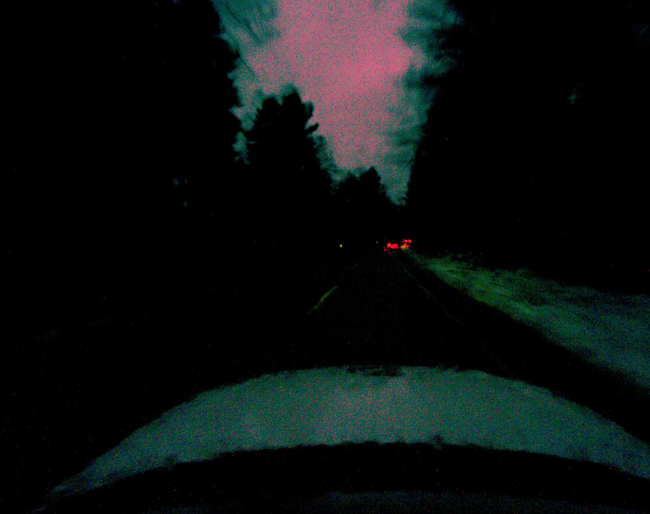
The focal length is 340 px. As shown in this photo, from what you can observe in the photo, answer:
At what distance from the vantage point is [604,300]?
261 inches

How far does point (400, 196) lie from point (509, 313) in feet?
157

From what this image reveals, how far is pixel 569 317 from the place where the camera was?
6110 mm

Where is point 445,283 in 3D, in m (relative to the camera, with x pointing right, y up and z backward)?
(4.21, -0.87, -10.96)

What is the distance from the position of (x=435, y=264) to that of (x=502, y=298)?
1251 centimetres

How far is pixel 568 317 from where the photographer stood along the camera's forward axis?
19.4 ft

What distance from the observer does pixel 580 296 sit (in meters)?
7.29

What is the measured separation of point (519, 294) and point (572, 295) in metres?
1.32

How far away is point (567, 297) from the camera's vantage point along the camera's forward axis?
24.3 feet

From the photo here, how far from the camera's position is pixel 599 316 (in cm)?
579

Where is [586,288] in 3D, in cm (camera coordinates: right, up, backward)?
(674, -80, -777)

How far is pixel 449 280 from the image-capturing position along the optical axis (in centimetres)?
1145

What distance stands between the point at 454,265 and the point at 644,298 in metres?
12.7

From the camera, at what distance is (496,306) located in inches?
270

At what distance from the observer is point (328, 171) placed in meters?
59.5

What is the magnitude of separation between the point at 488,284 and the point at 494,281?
828mm

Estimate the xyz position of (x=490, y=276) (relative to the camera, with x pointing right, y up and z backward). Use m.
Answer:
(6.60, -0.75, -12.39)

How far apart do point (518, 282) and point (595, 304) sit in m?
3.90
